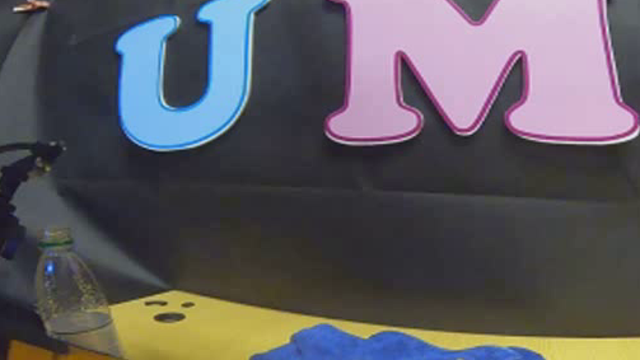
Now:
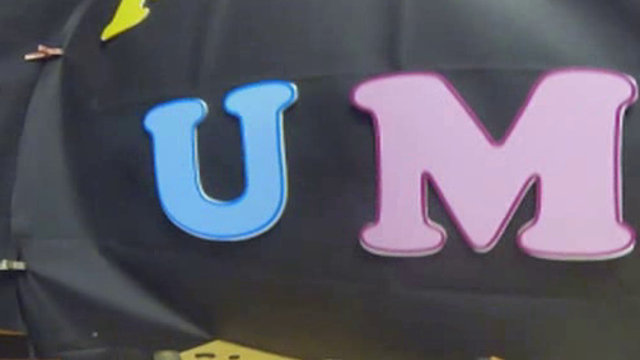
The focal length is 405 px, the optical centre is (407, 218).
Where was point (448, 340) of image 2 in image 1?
[431, 263]
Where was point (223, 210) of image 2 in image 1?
[182, 116]
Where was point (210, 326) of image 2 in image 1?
[168, 273]
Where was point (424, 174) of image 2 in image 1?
[398, 54]
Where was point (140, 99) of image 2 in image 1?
[116, 26]
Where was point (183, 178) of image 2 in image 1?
[146, 90]
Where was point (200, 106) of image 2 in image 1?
[173, 21]
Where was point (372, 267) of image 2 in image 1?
[340, 167]
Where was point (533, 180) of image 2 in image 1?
[518, 57]
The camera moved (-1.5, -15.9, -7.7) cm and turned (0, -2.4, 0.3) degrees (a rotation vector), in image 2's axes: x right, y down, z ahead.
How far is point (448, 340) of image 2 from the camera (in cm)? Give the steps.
Same point in image 1: (431, 263)
Lens distortion: too large to triangulate
Estimated depth ≈ 62.0 cm
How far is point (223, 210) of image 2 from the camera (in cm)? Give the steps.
Same point in image 1: (182, 116)
Lens distortion: too large to triangulate
Estimated depth ≈ 65.7 cm
